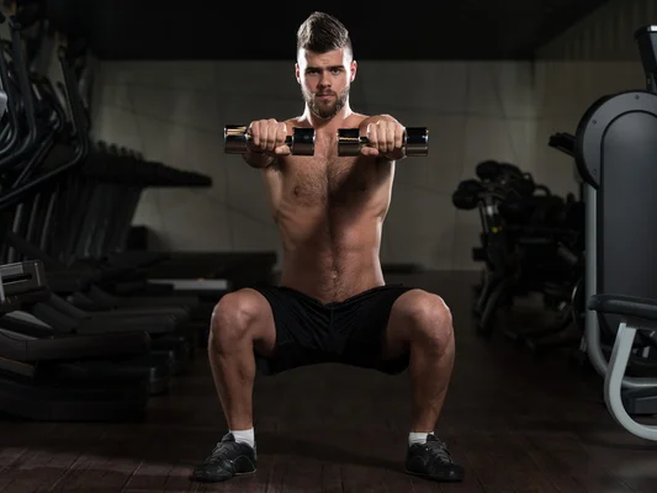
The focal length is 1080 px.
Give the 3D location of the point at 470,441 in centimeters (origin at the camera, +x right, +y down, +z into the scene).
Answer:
(41, 57, 313)

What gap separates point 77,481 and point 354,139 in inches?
42.0

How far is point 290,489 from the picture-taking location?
2538 mm

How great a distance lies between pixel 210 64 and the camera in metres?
12.1

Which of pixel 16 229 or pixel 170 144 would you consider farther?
pixel 170 144

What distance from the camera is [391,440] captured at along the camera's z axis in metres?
3.14

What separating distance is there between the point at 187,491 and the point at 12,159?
214cm

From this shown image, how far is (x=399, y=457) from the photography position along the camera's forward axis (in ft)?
9.55

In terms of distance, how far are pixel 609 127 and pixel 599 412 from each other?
95 centimetres

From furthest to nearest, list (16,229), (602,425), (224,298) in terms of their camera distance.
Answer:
1. (16,229)
2. (602,425)
3. (224,298)

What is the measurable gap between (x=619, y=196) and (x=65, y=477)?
192 centimetres

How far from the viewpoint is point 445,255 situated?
39.8ft

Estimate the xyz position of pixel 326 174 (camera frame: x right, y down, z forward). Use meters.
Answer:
(-0.01, -0.19, 2.80)

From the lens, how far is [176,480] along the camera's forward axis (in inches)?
104

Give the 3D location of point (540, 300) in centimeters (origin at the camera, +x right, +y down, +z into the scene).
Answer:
(177, 45, 901)

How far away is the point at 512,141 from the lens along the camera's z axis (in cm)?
1206

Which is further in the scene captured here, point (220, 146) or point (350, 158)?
point (220, 146)

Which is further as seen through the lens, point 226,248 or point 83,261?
point 226,248

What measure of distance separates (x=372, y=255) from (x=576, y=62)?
313 inches

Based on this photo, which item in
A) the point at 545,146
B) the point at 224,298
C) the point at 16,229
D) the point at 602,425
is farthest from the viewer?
the point at 545,146

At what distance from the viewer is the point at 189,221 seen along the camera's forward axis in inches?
480

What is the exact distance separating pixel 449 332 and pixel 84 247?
3466 mm

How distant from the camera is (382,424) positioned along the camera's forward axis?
11.1 feet
